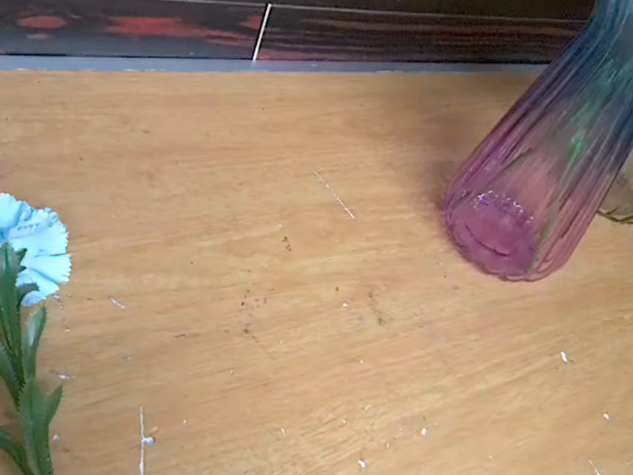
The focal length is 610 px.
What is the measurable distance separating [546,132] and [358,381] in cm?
19.8

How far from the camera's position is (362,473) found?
13.19 inches

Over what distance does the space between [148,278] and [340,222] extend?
0.148 meters

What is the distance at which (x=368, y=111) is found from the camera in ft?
1.785

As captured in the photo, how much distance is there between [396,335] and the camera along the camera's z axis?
0.402 metres

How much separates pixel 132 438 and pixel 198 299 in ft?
0.290

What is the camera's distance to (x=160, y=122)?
450 mm

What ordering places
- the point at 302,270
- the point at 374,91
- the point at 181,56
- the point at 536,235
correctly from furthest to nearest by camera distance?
the point at 374,91
the point at 181,56
the point at 536,235
the point at 302,270

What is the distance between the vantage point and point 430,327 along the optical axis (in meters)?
0.415

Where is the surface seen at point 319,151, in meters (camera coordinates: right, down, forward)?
(0.003, -0.064, 0.490)

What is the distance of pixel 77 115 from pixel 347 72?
27.4 centimetres

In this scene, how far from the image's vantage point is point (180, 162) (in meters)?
0.434

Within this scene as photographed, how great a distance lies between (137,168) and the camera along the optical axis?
0.418 m

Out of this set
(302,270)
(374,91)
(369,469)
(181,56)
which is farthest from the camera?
(374,91)

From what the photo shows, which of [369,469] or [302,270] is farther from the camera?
[302,270]

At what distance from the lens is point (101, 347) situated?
0.334m

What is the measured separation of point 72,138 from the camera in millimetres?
413

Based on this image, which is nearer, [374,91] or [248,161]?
[248,161]

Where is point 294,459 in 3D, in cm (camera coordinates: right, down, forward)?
(-1.1, 11.0, 32.8)

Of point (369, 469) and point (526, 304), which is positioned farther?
point (526, 304)

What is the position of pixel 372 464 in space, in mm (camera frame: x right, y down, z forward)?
(31, 117, 340)

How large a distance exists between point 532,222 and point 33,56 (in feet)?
1.283

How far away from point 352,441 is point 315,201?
17.4cm
